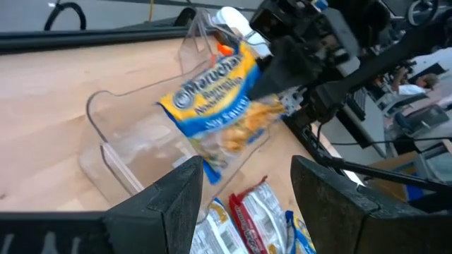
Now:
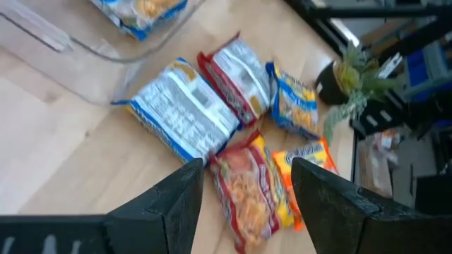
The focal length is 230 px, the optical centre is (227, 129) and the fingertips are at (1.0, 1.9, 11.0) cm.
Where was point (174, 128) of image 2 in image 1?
out of view
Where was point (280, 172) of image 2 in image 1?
out of view
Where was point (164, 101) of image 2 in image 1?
[198, 242]
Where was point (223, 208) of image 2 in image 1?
out of view
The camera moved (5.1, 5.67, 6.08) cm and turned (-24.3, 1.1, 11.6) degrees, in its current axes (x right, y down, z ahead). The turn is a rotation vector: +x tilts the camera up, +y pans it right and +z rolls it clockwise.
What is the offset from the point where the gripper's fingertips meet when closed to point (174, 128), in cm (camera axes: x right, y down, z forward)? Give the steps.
Match in image 1: out of view, so can't triangulate
Estimated depth ~ 26.3 cm
Right of the camera = (x - centre x) * depth / focal length = (174 - 227) * 26.3 / 230 = -6.1 cm
Down from the camera = (y - centre y) * depth / focal length = (128 - 129) * 26.3 / 230 = -0.1 cm
Offset = (right, down, depth) - fingertips = (-6.1, -0.1, 26.3) - (1.0, 1.9, 11.0) = (-7.1, -2.0, 15.3) cm
Between the fingers? no
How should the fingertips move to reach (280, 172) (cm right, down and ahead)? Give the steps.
Match in image 1: out of view, so can't triangulate
Estimated depth ~ 32.6 cm
Right of the camera ~ 7.4 cm
Down from the camera ~ 6.2 cm
Offset = (right, down, depth) - fingertips = (7.4, 6.2, 32.6) - (1.0, 1.9, 11.0) = (6.4, 4.3, 21.6) cm
Between the fingers? no
